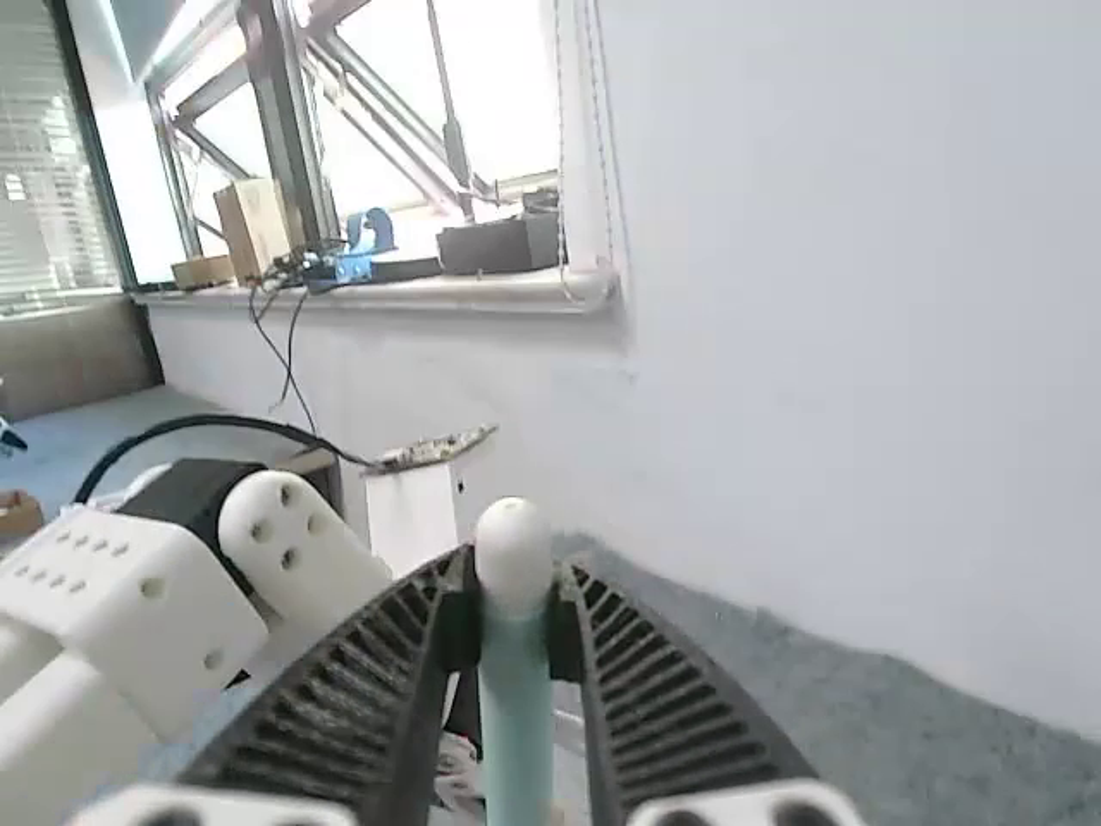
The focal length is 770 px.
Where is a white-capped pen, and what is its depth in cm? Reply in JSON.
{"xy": [511, 690], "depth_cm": 12.5}
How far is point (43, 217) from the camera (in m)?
2.293
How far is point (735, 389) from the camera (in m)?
0.605
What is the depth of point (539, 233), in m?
0.772
